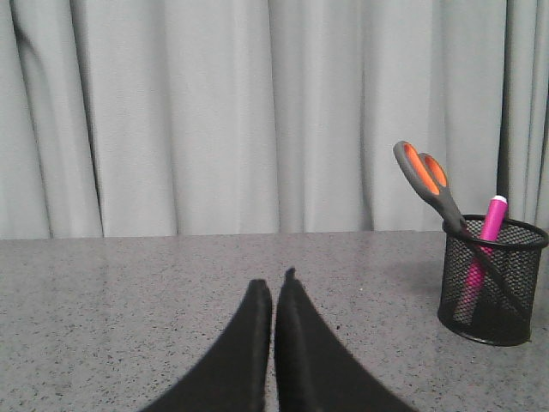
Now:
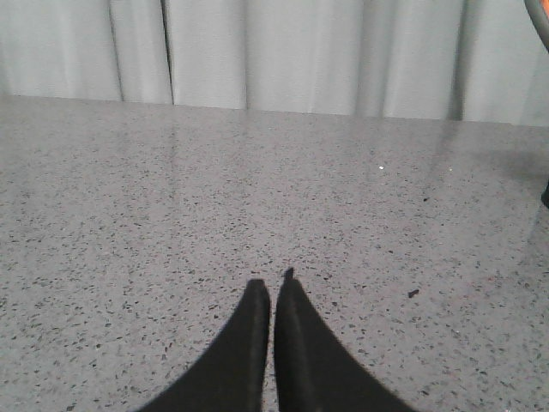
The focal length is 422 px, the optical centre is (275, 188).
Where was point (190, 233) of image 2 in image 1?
[113, 398]
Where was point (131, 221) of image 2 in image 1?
[53, 391]
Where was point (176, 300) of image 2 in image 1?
out of view
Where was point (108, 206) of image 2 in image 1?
[30, 374]
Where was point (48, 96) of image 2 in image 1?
out of view
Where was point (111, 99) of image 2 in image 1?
[39, 237]
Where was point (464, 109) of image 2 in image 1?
[374, 220]
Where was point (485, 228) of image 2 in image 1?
[388, 354]
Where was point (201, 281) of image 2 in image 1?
out of view
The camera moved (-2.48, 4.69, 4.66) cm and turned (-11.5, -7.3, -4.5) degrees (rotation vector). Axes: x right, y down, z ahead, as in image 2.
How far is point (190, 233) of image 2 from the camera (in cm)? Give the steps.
Same point in image 1: (113, 398)
Lens distortion: small
Without the rotation = (113, 398) rotated by (11.5, 7.3, 4.5) degrees = (170, 285)
Disparity in y = 285 - 233 = 52 px
Pixels from centre = 285 - 188 = 97 px
Depth = (focal length * move down - pixels from centre * move ahead) / disparity = (422 * 4.69 - 97 * 4.66) / 52 = (1979.18 - 452.02) / 52 = 1527.16 / 52 = 29.4 cm
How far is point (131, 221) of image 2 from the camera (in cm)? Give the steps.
Same point in image 1: (53, 391)
Lens distortion: small
Without the rotation = (53, 391) rotated by (11.5, 7.3, 4.5) degrees = (119, 273)
Disparity in y = 273 - 221 = 52 px
Pixels from centre = 273 - 188 = 85 px
Depth = (focal length * move down - pixels from centre * move ahead) / disparity = (422 * 4.69 - 85 * 4.66) / 52 = (1979.18 - 396.1) / 52 = 1583.08 / 52 = 30.4 cm
